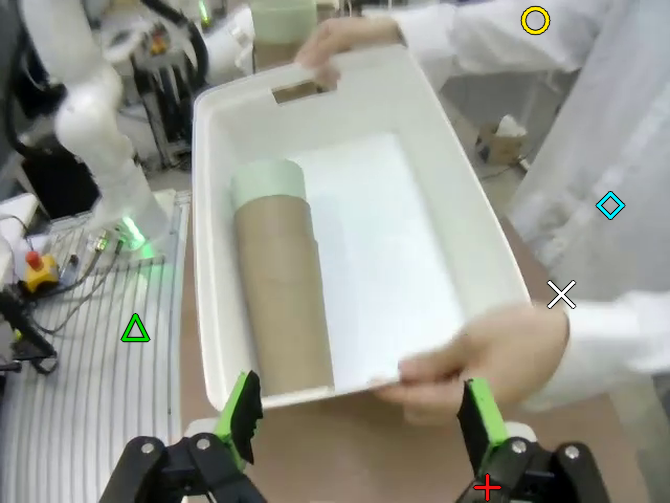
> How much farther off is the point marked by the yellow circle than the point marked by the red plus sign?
Approx. 12.1 inches
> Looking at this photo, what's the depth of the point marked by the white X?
Approx. 22.7 inches
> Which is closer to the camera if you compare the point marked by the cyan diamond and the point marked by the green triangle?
The point marked by the cyan diamond
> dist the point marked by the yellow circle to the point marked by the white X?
Approx. 17.7 inches
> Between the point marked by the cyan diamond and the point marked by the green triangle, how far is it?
Approx. 34.1 inches
